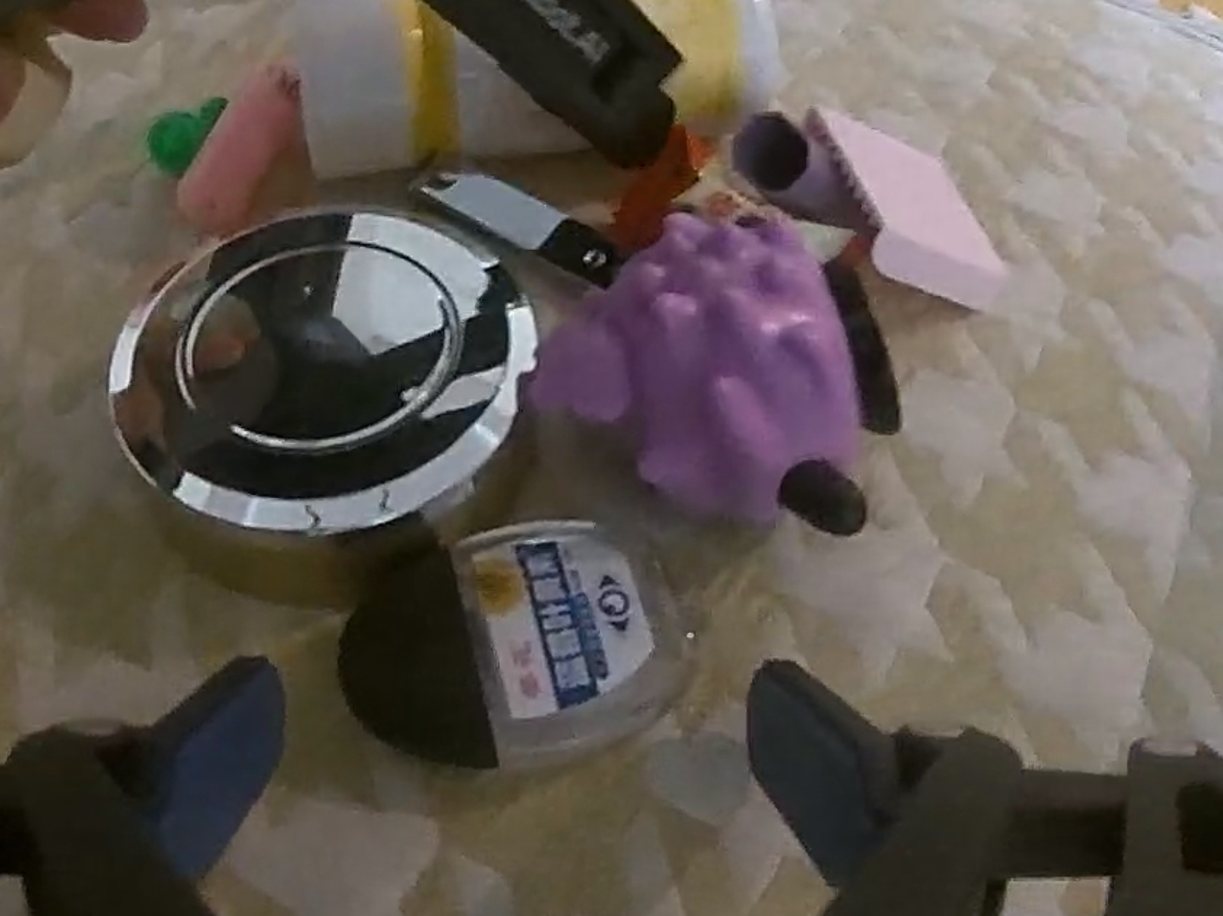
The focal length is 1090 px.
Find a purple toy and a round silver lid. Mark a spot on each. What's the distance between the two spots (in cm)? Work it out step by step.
Purple toy: at (719, 357), depth: about 16.4 cm
Round silver lid: at (324, 376), depth: about 18.1 cm
Gap across the image: about 6.4 cm
Depth gap = 18.1 - 16.4 = 1.7 cm
Straight-line distance = sqrt(gap across the image^2 + depth gap^2) = sqrt(6.4^2 + 1.7^2) = 6.6 cm
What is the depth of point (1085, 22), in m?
0.31
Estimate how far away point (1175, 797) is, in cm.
7.4
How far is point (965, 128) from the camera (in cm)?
26.9
